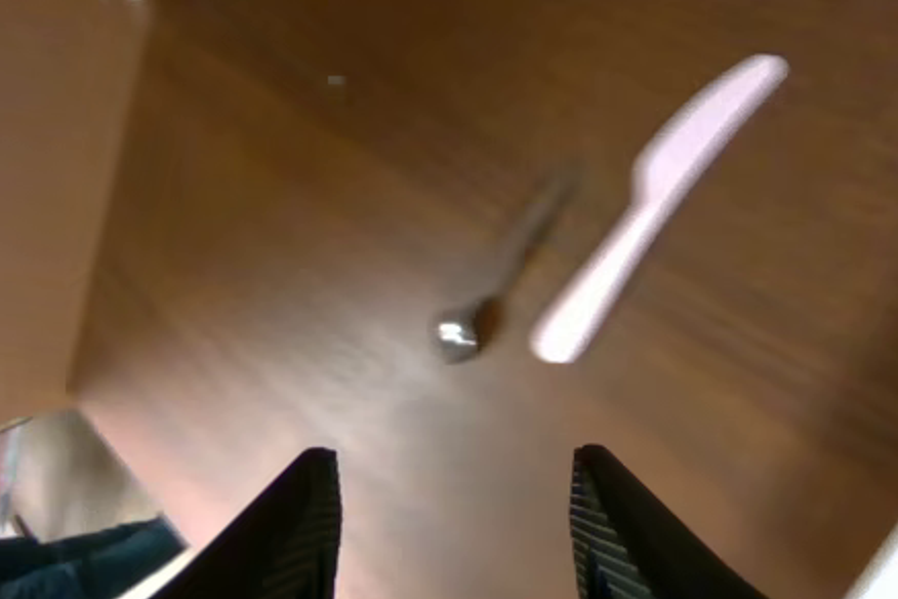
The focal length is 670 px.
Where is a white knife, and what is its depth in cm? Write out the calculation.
Location: (675, 158)
Opposite edges: (537, 353), (756, 56)
Apparent size = √((756 - 537)² + (353 - 56)²) = 369 px
Real size ≈ 17.4 cm
Depth = focal length × real size / apparent size = 670 × 17.4 / 369 = 31.6 cm
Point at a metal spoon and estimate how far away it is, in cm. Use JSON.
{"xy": [466, 325], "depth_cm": 37.2}
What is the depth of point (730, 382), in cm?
29.7
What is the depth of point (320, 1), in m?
0.421
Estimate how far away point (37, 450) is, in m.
2.108
